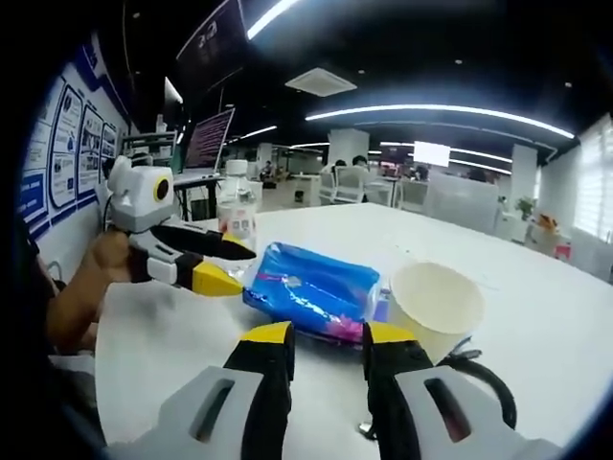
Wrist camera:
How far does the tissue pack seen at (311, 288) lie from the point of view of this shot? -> Measured from the camera, the tissue pack seen at (311, 288) is 0.203 metres away.
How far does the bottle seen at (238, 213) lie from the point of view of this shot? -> Measured from the camera, the bottle seen at (238, 213) is 0.260 metres away.
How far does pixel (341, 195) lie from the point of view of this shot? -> Measured from the camera, pixel (341, 195) is 3.066 metres away.
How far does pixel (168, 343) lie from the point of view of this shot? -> Measured from the camera, pixel (168, 343) is 0.143 metres away.
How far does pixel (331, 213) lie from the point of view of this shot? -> Measured from the camera, pixel (331, 213) is 0.836 metres away.
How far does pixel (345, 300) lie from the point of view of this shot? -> Measured from the camera, pixel (345, 300) is 0.192 metres away.
